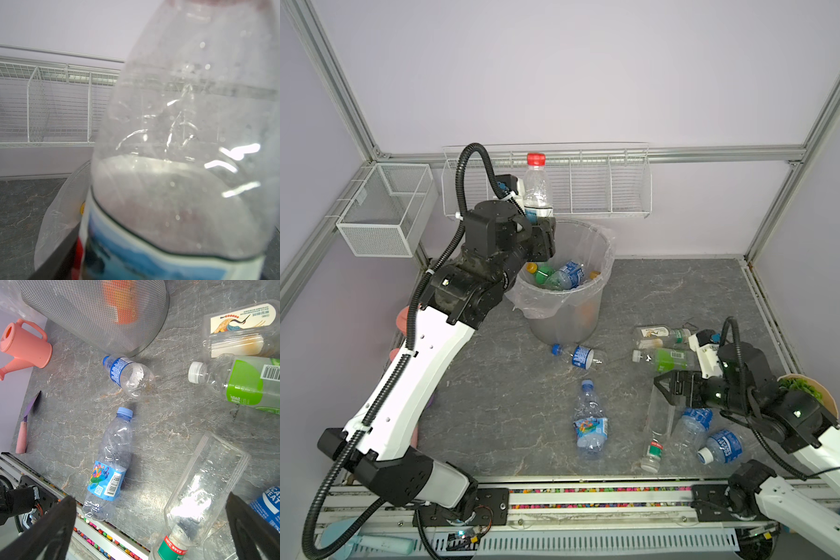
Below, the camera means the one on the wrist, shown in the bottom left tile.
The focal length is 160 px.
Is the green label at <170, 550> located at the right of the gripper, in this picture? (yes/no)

yes

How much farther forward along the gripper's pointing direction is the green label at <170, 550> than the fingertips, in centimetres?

The green label at <170, 550> is 5.0 centimetres ahead.

